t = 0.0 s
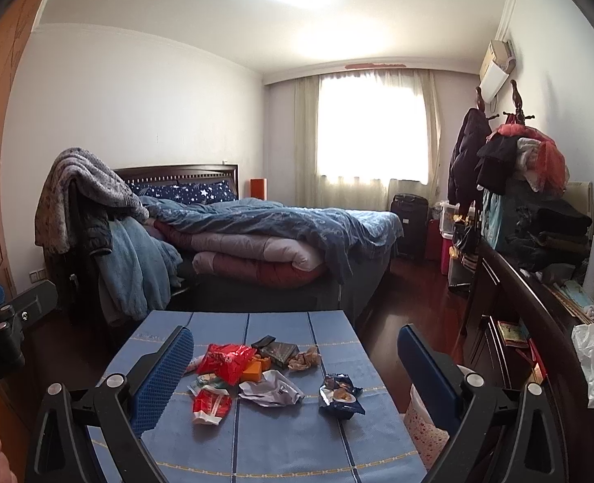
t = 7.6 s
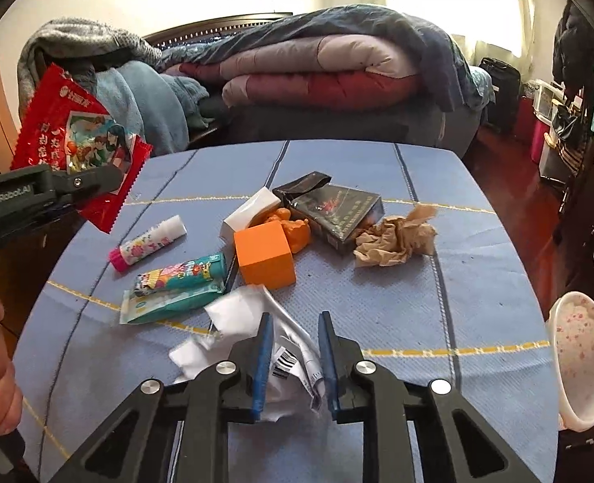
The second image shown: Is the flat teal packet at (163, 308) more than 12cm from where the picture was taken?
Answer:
Yes
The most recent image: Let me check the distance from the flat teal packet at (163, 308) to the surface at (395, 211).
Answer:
22.2cm
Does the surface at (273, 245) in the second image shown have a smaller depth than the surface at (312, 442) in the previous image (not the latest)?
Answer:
Yes
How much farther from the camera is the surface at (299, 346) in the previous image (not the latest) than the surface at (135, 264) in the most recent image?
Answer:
31.2cm
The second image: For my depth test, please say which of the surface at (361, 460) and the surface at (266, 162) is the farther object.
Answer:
The surface at (266, 162)
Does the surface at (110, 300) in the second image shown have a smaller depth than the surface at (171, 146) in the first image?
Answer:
Yes
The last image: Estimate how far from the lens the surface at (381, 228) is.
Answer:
18.3cm
